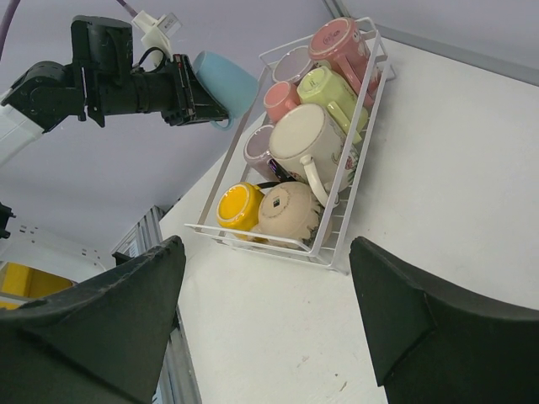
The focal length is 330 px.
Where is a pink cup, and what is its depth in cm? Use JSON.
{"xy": [281, 98], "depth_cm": 54.9}
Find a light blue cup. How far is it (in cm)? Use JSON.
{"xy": [234, 88], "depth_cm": 54.3}
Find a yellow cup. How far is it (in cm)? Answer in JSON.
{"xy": [240, 202], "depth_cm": 51.9}
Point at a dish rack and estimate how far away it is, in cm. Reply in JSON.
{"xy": [301, 252], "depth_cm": 42.6}
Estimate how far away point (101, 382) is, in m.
0.08
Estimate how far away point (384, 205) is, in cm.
50.8
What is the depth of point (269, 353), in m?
0.51
